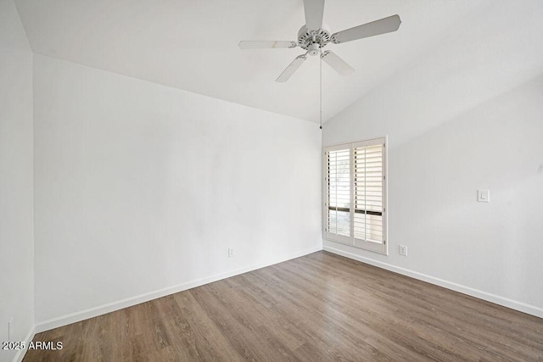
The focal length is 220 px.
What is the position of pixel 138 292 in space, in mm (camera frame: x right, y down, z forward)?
(-1479, 1248, 2492)

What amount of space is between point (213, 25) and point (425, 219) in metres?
3.37

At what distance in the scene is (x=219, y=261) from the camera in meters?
3.09

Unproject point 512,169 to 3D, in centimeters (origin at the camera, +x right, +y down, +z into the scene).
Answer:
(255, -13, 237)

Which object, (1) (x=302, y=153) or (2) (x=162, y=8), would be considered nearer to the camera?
(2) (x=162, y=8)

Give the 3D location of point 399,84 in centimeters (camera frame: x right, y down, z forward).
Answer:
(182, -138, 319)

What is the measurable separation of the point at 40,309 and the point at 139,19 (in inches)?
107

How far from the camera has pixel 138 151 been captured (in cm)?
250

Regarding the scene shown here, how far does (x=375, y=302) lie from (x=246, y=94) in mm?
3011

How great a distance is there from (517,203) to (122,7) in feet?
13.5

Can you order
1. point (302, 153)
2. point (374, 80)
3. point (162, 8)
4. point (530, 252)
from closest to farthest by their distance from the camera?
1. point (162, 8)
2. point (530, 252)
3. point (374, 80)
4. point (302, 153)

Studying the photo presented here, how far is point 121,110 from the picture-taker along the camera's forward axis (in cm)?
241

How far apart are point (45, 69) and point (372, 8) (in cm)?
310

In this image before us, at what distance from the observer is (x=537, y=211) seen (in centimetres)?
224

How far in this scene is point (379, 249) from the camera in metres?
3.44

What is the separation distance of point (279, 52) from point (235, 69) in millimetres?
544

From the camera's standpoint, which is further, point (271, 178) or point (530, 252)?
point (271, 178)

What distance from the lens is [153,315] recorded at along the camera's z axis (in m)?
2.27

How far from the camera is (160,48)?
220 centimetres

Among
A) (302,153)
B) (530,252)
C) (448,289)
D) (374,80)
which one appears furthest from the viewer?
(302,153)

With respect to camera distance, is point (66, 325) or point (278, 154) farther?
point (278, 154)

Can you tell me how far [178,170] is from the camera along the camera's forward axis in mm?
2758

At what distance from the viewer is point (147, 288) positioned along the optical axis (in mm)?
2547
